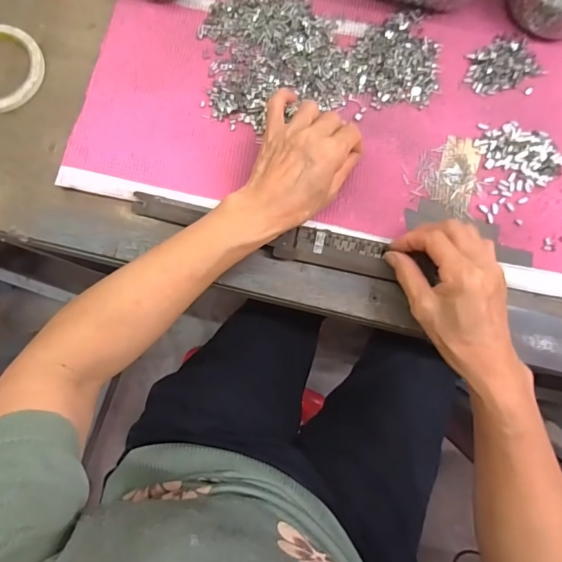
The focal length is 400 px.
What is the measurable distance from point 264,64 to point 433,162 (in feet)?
0.646

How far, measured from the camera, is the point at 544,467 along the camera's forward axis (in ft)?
1.098

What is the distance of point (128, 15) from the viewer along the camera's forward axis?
1.278ft

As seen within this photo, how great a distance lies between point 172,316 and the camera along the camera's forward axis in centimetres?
32.9

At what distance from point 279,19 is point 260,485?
0.476 m

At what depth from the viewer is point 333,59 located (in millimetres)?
404

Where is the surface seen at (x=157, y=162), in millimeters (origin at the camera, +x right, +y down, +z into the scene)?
(-125, -119, 383)

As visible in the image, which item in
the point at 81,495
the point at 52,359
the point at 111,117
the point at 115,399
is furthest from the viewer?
the point at 115,399

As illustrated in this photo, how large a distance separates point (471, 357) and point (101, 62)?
1.425ft

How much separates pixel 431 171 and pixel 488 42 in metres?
0.156

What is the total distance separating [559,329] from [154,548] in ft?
1.268

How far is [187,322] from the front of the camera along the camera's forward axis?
41.58 inches

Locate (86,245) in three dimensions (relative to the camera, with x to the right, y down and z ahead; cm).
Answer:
(-19.2, -3.6, 37.7)

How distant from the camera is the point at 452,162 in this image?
411 millimetres

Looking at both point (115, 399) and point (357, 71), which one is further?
point (115, 399)

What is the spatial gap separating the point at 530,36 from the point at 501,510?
0.445m

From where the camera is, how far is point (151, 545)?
0.855 feet

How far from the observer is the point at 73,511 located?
0.244 meters

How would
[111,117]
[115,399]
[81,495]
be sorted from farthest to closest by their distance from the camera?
[115,399]
[111,117]
[81,495]

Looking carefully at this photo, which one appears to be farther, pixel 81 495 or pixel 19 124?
pixel 19 124

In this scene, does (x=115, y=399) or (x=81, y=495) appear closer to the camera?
(x=81, y=495)

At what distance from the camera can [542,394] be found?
41.78 inches

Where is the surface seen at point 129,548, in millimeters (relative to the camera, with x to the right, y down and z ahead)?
(-92, 158, 248)
